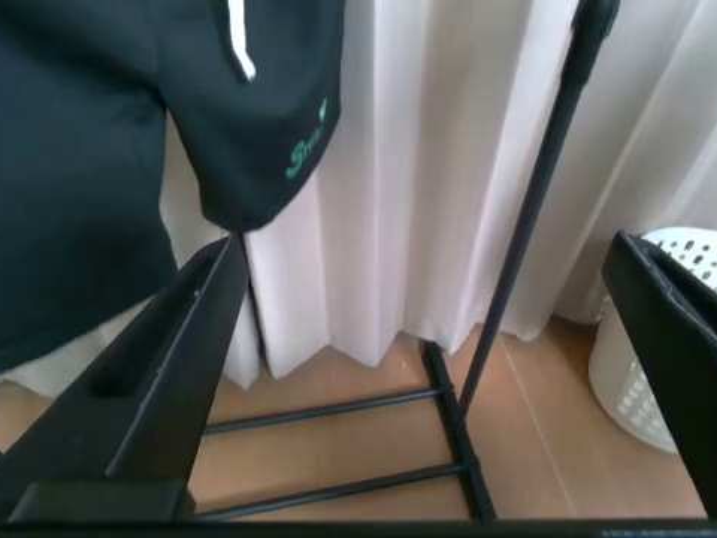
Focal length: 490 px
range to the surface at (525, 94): 64.9 centimetres
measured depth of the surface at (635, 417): 90.4 centimetres
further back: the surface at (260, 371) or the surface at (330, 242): The surface at (260, 371)
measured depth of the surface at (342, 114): 66.1 centimetres
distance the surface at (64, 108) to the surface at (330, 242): 56.4 centimetres
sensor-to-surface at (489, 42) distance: 61.5 centimetres
